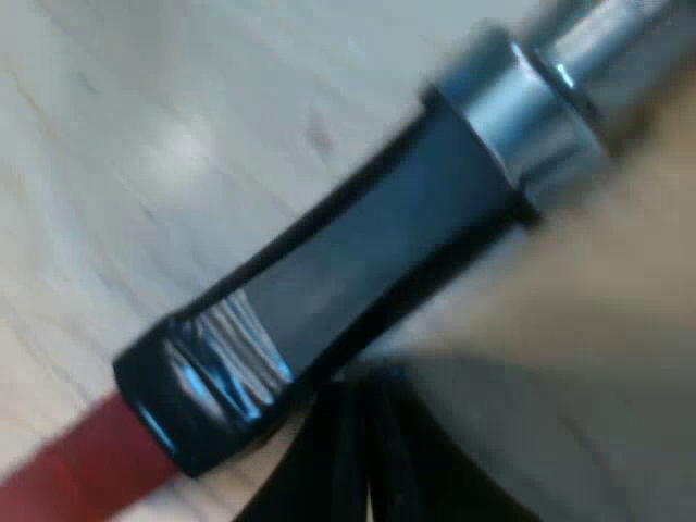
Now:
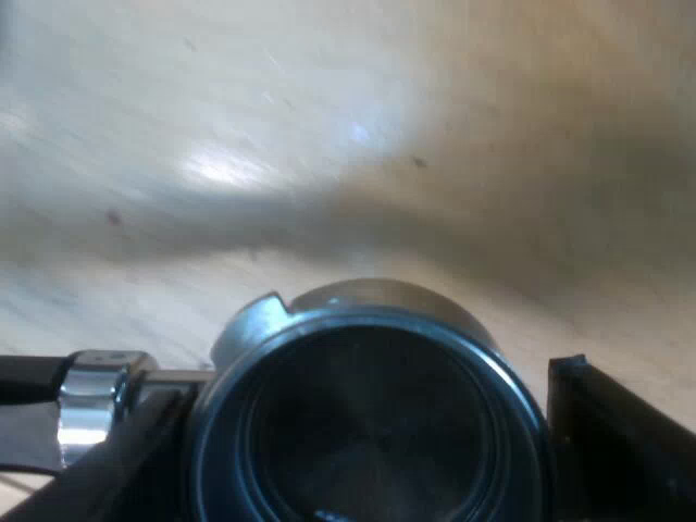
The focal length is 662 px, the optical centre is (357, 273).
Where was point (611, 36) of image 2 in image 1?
out of view
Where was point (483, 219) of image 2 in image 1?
out of view
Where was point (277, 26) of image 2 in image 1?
out of view
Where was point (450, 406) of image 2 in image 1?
out of view
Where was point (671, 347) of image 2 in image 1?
out of view
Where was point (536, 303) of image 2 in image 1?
out of view
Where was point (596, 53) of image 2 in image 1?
out of view
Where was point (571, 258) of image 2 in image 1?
out of view
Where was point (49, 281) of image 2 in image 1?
[211, 271]
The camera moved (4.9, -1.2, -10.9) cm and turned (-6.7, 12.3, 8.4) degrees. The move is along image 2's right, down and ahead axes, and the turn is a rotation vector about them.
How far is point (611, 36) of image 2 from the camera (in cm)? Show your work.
Match in image 1: out of view, so can't triangulate
Depth by eye ≈ 18.3 cm
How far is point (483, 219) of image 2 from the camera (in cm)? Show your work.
Match in image 1: out of view, so can't triangulate
Depth by eye ≈ 20.4 cm
